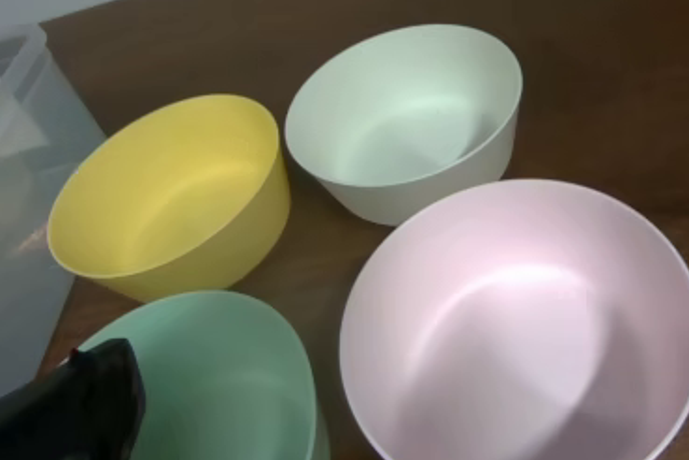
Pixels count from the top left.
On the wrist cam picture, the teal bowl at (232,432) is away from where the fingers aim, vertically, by 13 centimetres down.
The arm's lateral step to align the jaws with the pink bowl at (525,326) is 4 centimetres to the right.
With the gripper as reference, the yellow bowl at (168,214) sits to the left.
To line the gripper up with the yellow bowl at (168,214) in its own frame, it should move 15 centimetres to the left and 11 centimetres down.
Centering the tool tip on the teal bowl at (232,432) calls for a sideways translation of 8 centimetres to the left.
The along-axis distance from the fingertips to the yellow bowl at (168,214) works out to 22 centimetres.
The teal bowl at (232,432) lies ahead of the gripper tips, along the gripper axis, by 10 centimetres.
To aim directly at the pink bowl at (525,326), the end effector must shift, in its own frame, down.
